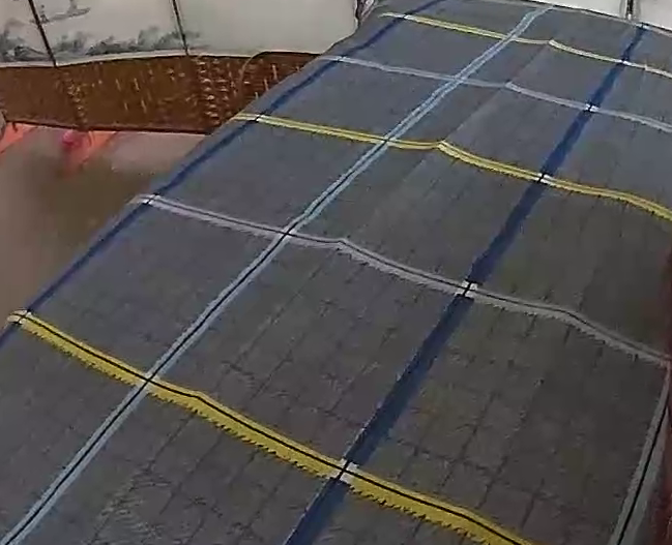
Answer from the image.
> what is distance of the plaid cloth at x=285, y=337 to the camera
I'd estimate 0.283 meters.
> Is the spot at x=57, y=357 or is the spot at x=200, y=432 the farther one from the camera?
The spot at x=57, y=357, by depth.
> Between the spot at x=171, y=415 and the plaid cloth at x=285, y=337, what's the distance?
They're about 0.061 meters apart.
